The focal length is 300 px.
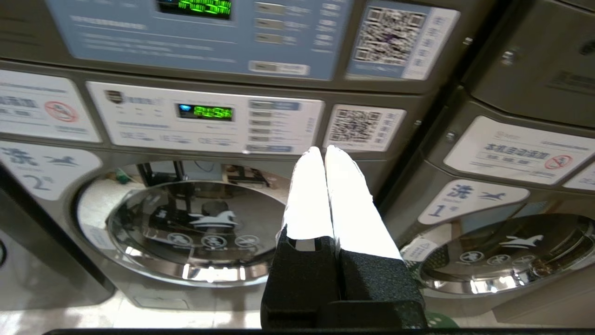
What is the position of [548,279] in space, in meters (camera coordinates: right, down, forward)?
(0.778, 0.344, 0.906)

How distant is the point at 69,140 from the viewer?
1.368 feet

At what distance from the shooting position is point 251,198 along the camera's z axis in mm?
585

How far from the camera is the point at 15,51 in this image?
1.029ft

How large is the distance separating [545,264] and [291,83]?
0.942m

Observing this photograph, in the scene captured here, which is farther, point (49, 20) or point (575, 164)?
point (575, 164)

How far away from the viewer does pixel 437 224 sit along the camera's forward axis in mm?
618

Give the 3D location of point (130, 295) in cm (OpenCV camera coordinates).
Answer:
(-51.5, 40.0, 93.5)

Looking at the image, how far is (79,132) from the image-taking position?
406mm

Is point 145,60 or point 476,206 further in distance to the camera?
point 476,206

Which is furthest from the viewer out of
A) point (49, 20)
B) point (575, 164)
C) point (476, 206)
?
point (476, 206)

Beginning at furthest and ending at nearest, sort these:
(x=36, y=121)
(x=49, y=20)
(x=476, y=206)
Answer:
(x=476, y=206)
(x=36, y=121)
(x=49, y=20)

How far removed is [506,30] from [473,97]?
8.9 cm

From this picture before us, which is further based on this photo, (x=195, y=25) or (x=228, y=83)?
(x=228, y=83)

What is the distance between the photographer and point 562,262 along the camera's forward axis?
0.821 metres

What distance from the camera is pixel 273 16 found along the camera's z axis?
29.5 centimetres

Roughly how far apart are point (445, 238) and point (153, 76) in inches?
25.46

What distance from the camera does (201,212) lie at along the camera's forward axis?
0.605m

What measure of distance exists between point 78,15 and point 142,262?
59.0 centimetres

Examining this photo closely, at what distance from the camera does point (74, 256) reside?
31.47 inches

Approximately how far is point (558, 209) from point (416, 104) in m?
0.434

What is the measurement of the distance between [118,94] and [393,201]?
500 millimetres

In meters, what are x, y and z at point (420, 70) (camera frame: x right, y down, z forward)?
(0.153, -0.119, 0.365)
